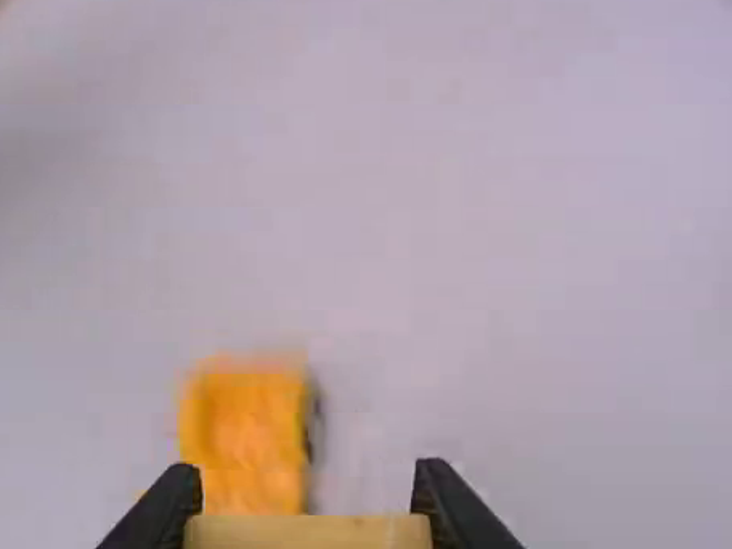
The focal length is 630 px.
The distance from the camera to the spot at (456, 265) comes out to 297 mm.
The nearer to the camera, of the spot at (92, 313) and the spot at (191, 520), is the spot at (191, 520).
Relative to the camera, the spot at (700, 276) sits at a depth of 283 mm.
The spot at (143, 474) lies at roughly 283 mm from the camera.
The spot at (509, 101) is at a depth of 320 mm.
